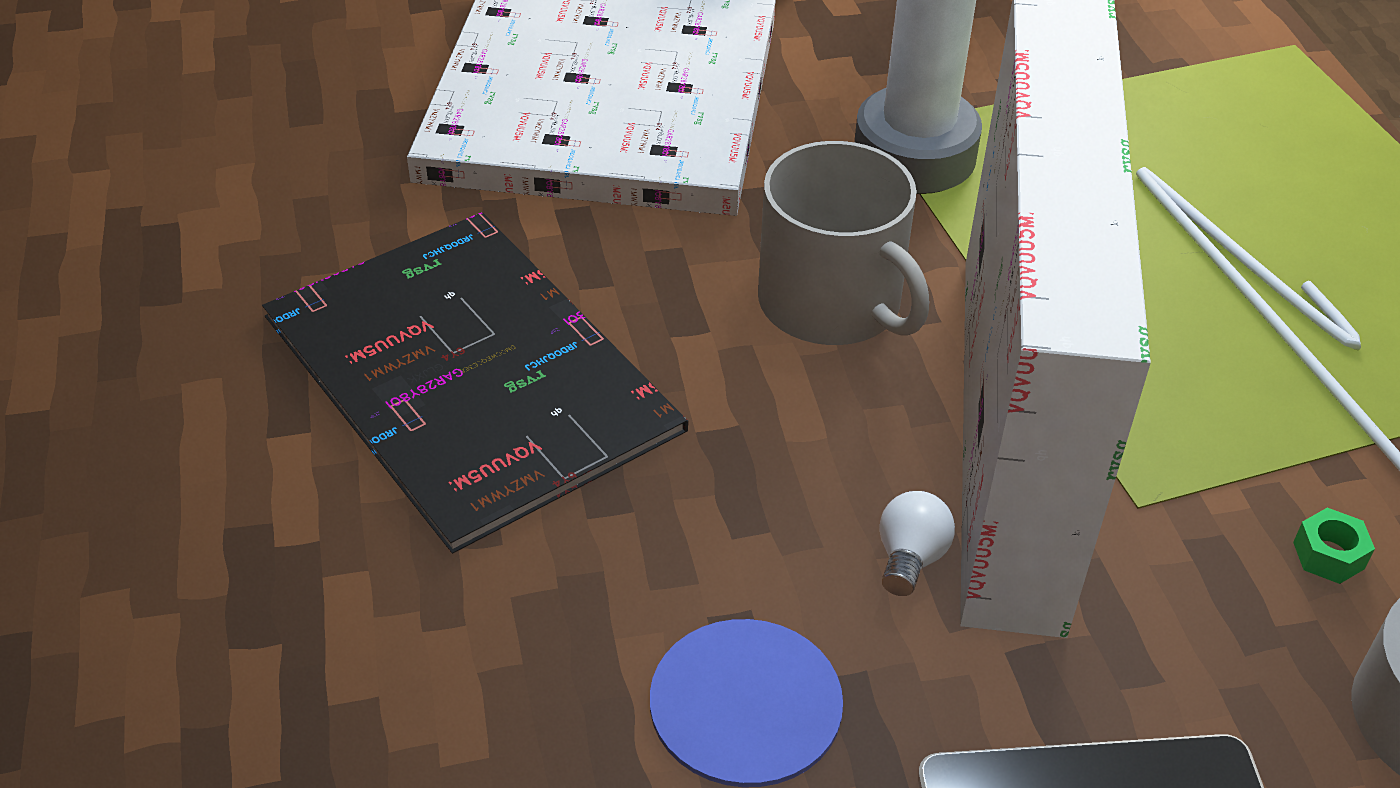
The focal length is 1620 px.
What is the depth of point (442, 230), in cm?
99.8
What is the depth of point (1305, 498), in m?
0.870
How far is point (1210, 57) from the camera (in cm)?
116.1
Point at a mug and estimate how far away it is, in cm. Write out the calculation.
Location: (839, 267)
Endpoints: (843, 141), (843, 344)
Size in the image = 344 − 141 = 203 px
Physical size ≈ 11.9 cm
Distance = focal length × physical size / size in the image = 1620 × 11.9 / 203 = 95.0 cm
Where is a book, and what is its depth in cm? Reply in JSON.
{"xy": [472, 378], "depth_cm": 90.9}
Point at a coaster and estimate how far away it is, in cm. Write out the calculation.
Location: (746, 703)
Endpoints: (650, 703), (842, 703)
Size in the image = 842 − 650 = 192 px
Physical size ≈ 9.1 cm
Distance = focal length × physical size / size in the image = 1620 × 9.1 / 192 = 76.8 cm
